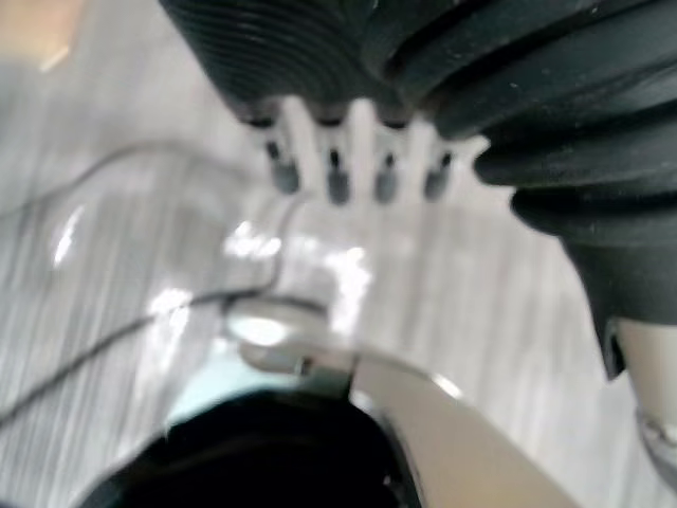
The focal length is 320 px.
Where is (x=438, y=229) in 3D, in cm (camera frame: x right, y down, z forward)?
(17.7, -6.9, 61.9)

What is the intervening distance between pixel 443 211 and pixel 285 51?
57.8 centimetres

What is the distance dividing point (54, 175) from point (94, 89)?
0.510 feet

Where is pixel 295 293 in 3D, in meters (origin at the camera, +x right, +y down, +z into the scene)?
(-0.093, 0.052, 0.571)

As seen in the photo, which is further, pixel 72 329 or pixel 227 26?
pixel 72 329

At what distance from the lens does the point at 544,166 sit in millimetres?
97

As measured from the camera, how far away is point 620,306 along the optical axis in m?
0.141

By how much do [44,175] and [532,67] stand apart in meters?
0.691

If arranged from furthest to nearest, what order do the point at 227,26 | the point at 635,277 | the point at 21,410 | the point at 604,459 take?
1. the point at 604,459
2. the point at 21,410
3. the point at 635,277
4. the point at 227,26

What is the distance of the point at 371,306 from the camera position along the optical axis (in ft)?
1.954

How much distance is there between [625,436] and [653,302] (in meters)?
0.818

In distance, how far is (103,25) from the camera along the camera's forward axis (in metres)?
0.532

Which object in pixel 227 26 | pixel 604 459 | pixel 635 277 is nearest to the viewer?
pixel 227 26

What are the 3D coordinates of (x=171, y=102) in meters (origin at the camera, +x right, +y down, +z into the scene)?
(-0.302, -0.280, 0.551)

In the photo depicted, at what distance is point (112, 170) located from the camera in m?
0.525

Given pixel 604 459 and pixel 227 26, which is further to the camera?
pixel 604 459

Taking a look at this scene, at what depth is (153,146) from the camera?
540 millimetres

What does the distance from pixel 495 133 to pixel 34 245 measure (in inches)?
26.21

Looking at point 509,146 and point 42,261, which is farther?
point 42,261

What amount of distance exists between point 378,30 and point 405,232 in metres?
0.554

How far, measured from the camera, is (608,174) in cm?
9.0

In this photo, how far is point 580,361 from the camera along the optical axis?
0.671 m

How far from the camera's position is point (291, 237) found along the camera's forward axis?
573 millimetres
